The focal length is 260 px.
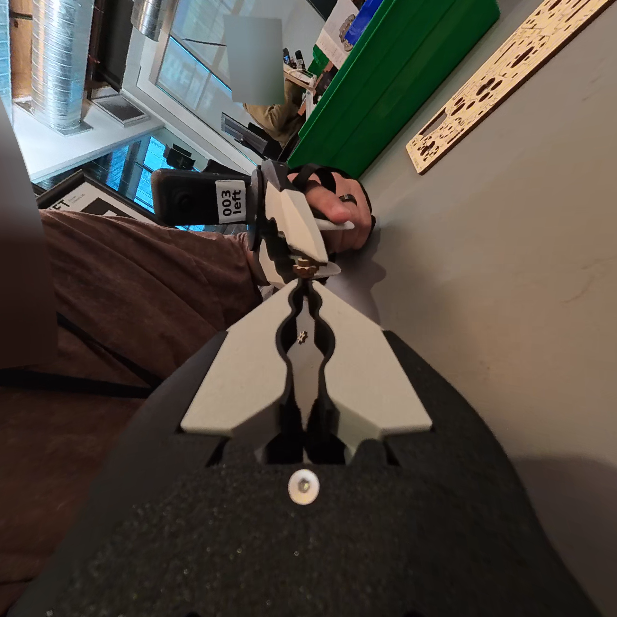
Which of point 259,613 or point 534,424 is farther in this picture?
point 534,424

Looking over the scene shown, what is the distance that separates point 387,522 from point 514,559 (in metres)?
0.019

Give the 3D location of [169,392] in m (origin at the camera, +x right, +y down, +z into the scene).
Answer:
(-0.039, 0.024, 0.073)

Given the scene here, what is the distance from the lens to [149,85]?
4.015m

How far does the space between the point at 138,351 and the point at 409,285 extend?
1.105ft

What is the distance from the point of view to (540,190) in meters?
0.147

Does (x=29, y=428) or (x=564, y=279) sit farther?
(x=29, y=428)

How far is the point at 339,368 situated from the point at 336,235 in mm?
177

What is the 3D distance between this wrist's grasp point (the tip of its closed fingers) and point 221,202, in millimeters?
150

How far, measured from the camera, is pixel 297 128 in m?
1.919

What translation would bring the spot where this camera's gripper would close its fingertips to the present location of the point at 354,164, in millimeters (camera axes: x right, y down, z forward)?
(71, -205, 244)

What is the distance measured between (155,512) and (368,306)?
199 millimetres

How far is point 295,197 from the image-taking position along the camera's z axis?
168mm

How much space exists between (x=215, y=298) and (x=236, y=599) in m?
0.436

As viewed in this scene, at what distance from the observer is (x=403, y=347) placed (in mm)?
88

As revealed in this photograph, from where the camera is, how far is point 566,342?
10.4 centimetres

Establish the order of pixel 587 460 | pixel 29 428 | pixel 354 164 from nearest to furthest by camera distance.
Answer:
pixel 587 460 → pixel 29 428 → pixel 354 164

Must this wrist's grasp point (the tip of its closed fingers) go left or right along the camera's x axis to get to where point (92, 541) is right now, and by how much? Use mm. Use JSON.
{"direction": "left", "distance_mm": 38}

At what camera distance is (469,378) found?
0.128 m

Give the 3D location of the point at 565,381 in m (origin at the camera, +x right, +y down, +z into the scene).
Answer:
(0.098, 0.028, 0.099)

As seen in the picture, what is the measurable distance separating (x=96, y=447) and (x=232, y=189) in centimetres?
29.2

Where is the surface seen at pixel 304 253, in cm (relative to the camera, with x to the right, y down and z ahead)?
(-0.2, -3.2, 14.8)

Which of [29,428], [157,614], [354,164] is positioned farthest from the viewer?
[354,164]

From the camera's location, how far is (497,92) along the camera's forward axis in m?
0.217

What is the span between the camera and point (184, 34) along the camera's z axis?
12.216 feet

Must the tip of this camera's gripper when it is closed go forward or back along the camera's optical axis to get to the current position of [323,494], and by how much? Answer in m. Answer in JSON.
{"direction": "back", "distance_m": 0.103}

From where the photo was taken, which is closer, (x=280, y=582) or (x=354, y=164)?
(x=280, y=582)
